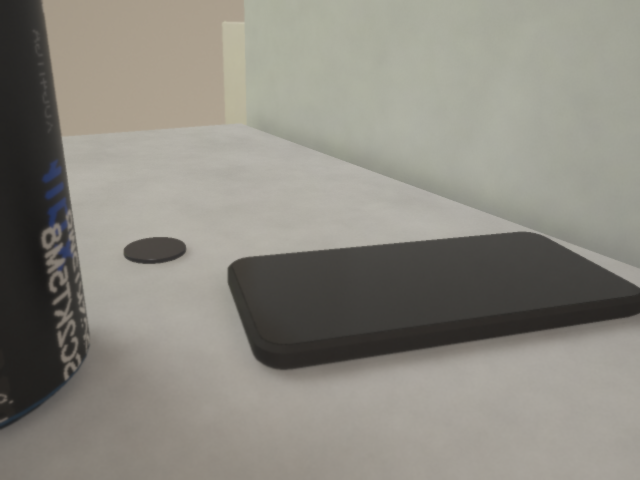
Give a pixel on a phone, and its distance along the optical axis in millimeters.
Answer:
[417,296], 186 millimeters

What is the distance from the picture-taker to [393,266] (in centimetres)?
20.9

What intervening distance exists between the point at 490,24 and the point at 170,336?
8.99 inches

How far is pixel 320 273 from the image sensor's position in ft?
0.659

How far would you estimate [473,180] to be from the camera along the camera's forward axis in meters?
0.318

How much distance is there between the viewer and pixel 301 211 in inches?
11.48

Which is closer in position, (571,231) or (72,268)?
(72,268)

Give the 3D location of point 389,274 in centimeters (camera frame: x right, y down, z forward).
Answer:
(2.5, 1.3, 20.2)

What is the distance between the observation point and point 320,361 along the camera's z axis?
15.9cm

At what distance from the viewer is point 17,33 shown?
0.115m

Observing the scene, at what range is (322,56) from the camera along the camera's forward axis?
0.421 m

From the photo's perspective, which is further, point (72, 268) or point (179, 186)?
point (179, 186)

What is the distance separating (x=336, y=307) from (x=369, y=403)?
0.127ft

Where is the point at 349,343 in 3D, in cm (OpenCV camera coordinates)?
(0.9, 3.0, 16.0)

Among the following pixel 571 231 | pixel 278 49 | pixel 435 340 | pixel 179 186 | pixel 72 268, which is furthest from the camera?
pixel 278 49

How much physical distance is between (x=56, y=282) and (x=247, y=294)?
6.3cm

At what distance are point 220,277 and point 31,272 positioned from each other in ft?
0.302

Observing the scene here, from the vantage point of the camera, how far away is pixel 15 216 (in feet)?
0.395
